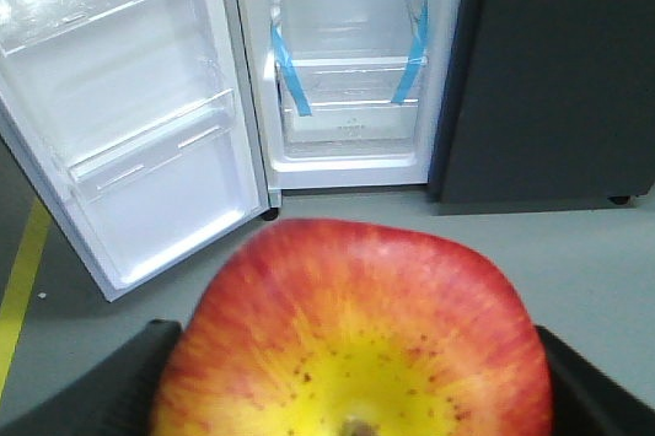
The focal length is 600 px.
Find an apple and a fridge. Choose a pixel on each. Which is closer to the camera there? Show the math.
Apple: at (355, 381), depth: about 9.5 cm
Fridge: at (167, 84), depth: about 93.5 cm
Compare the depths: 9.5 < 93.5
Closer: apple
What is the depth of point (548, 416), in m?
0.100
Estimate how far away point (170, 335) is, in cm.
10.9
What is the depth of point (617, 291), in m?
1.280
